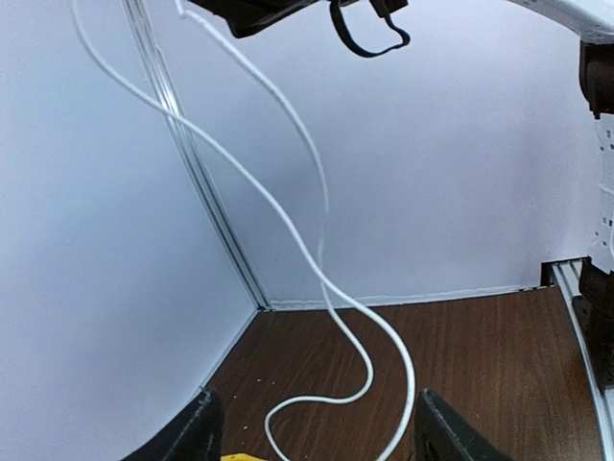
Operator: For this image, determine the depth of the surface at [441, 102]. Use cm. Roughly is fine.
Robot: 49 cm
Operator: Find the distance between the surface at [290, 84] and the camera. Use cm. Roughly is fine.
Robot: 57 cm
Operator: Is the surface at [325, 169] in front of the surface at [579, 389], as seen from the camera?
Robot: no
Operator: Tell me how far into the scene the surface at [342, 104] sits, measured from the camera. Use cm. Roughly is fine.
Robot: 55 cm
